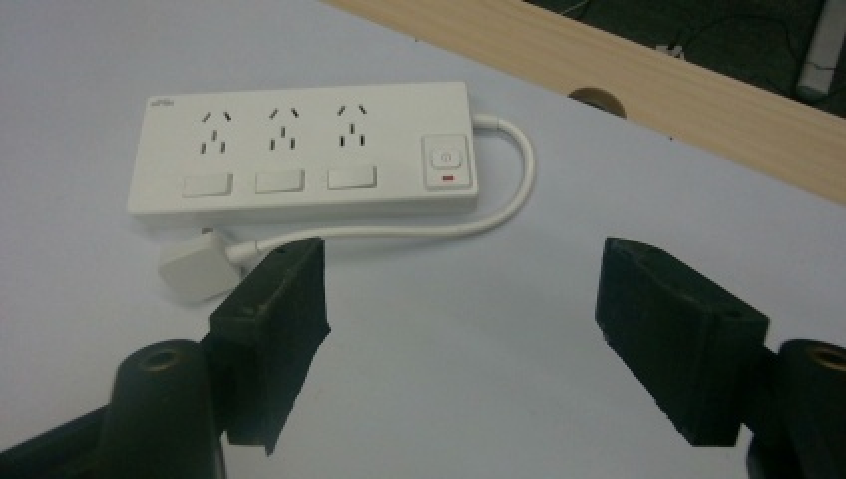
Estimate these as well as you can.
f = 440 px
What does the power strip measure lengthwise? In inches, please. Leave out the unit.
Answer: 8.2
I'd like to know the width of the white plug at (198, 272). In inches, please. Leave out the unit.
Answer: 1.4
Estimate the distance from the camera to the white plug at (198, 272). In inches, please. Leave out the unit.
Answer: 9.6
